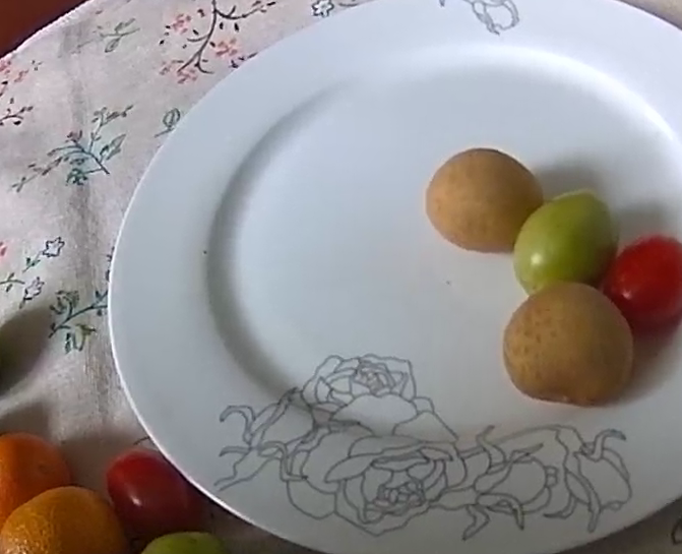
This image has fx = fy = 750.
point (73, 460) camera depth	20 centimetres.
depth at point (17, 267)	26 centimetres.
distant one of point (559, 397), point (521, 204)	Point (521, 204).
